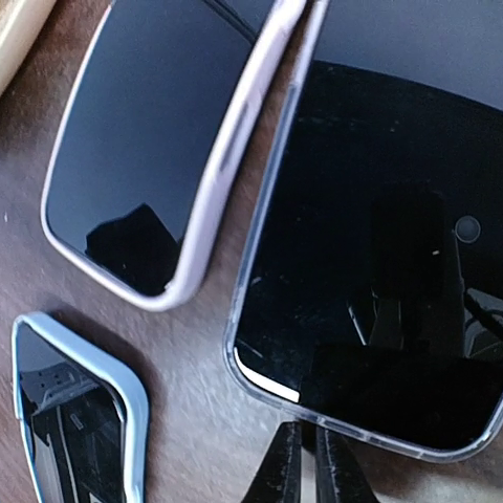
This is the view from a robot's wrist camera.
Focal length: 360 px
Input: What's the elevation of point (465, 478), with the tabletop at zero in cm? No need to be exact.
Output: 0
